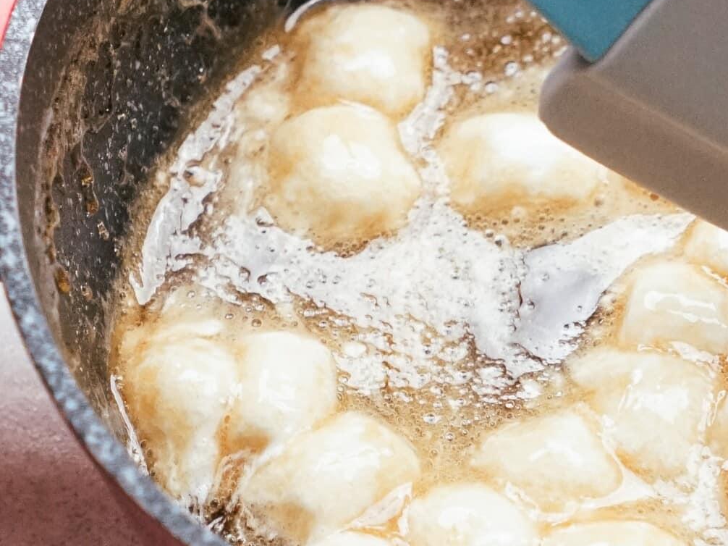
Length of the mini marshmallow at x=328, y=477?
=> Around 2.2 centimeters.
